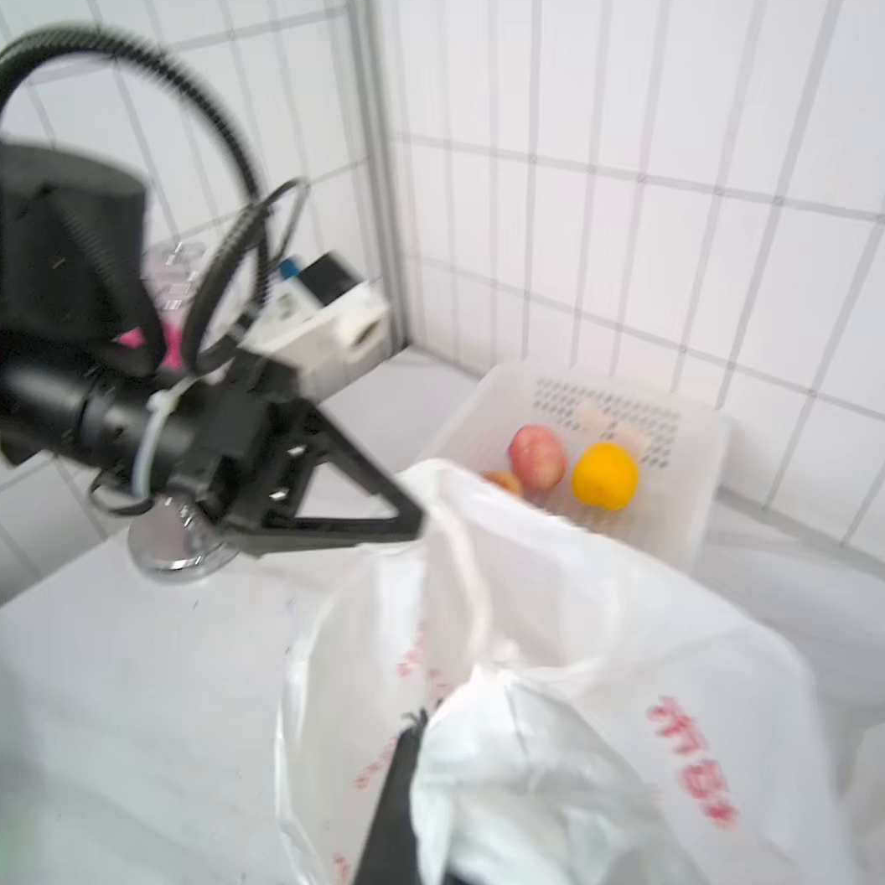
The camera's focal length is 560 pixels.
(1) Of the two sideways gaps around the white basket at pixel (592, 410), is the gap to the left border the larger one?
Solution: yes
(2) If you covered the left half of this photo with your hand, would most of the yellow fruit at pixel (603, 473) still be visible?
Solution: yes
